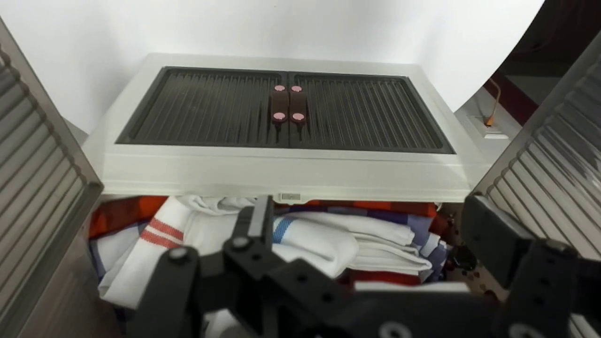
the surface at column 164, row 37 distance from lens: 21.7 inches
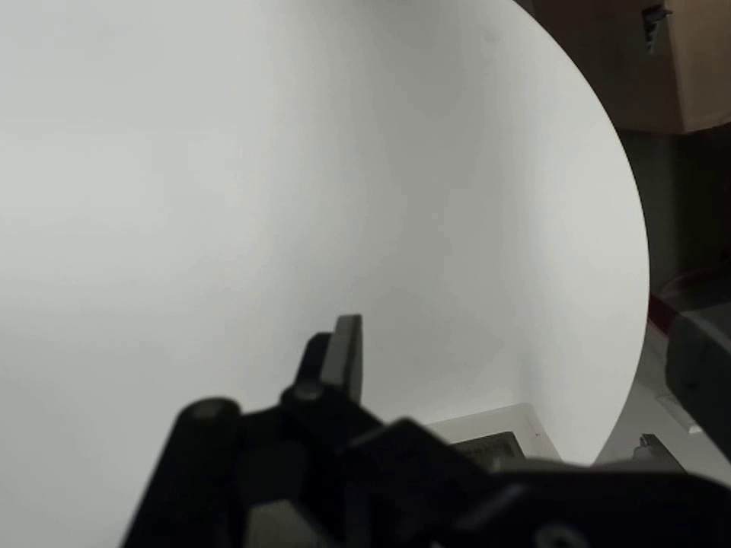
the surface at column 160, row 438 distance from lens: 27.4 inches
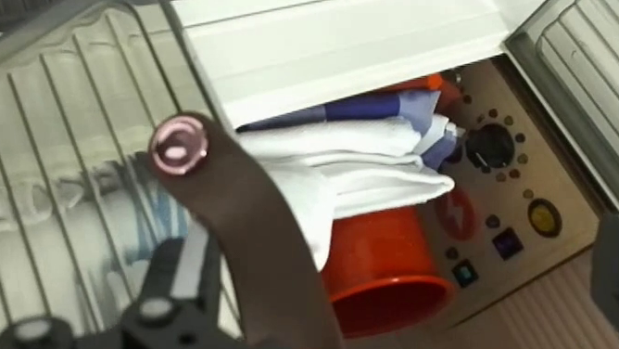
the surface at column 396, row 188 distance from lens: 15.1 inches
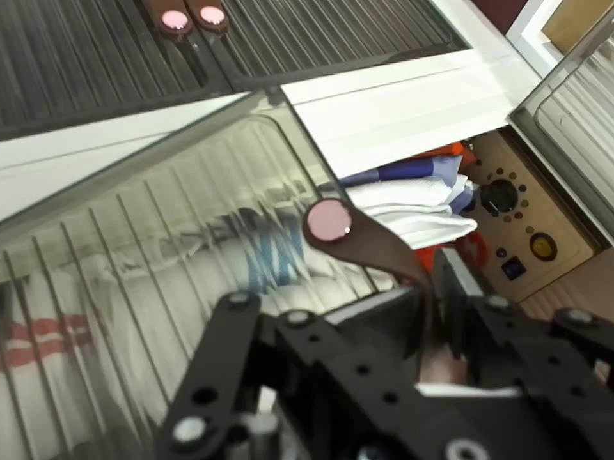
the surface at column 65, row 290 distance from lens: 8.3 inches
